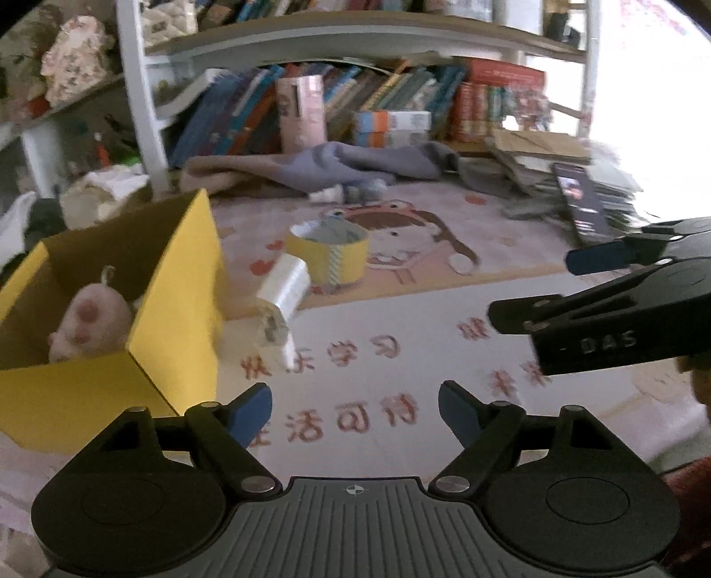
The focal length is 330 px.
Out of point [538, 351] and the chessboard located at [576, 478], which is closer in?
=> Can't see any chessboard.
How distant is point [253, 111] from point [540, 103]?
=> Roughly 631mm.
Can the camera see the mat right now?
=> Yes.
